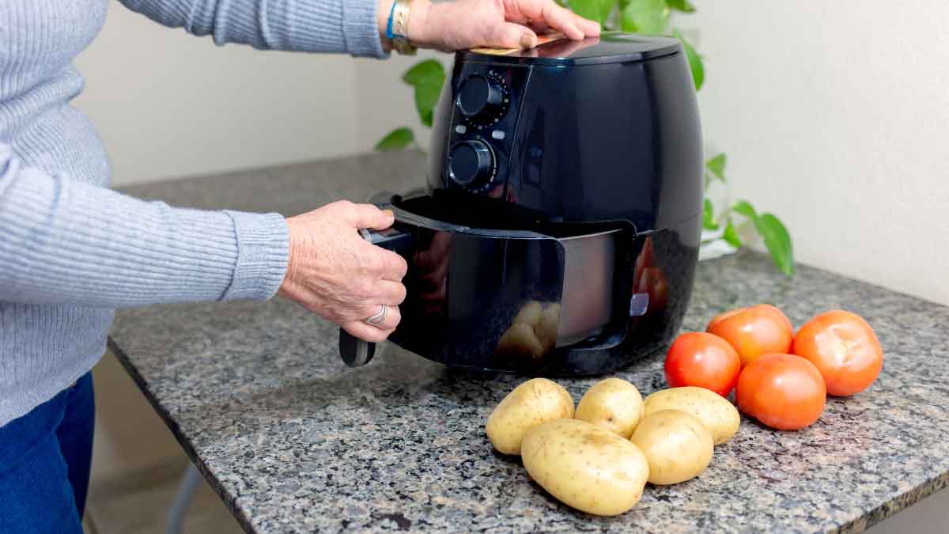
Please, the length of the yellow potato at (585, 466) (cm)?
Roughly 9.6 cm at its longest.
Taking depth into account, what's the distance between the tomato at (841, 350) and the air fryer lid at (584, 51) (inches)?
Roughly 13.5 in.
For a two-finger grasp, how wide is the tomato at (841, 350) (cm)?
Around 7.7 cm across.
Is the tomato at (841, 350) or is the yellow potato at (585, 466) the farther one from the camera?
The tomato is more distant.
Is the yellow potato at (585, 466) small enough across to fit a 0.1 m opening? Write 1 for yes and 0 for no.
1
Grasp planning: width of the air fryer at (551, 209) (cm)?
About 25.8 cm across.
